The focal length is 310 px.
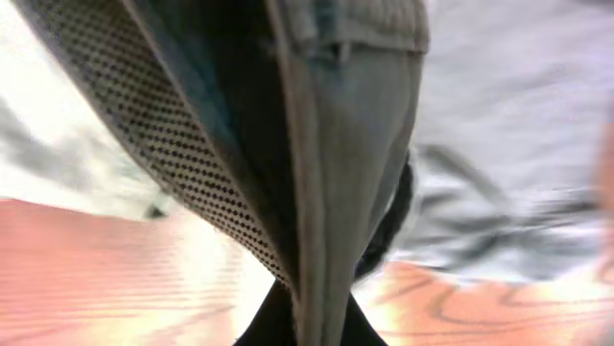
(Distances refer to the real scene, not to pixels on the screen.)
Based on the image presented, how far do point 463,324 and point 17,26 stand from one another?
514mm

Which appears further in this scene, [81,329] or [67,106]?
[81,329]

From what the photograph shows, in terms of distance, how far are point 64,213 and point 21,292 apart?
8.5 centimetres

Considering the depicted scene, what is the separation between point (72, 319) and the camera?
0.966 feet

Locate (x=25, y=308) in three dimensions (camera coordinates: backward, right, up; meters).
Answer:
(-0.285, -0.262, -0.124)

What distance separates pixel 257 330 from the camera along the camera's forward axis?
0.059 metres

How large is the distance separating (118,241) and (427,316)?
0.344 metres

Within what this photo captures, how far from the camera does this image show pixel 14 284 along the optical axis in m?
0.280

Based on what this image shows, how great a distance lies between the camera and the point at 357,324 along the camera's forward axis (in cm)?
6.1

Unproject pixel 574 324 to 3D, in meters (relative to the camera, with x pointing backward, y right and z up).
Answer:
(-0.411, 0.353, -0.201)

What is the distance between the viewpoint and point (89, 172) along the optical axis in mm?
249

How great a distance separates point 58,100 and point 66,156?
4.3cm

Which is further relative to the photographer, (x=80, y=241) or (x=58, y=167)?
(x=80, y=241)

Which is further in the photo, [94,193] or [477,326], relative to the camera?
[477,326]

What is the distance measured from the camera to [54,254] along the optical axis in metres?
0.281

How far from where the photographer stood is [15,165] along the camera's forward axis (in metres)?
0.237

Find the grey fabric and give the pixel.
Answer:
(355,164)

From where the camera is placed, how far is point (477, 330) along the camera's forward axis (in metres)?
0.384
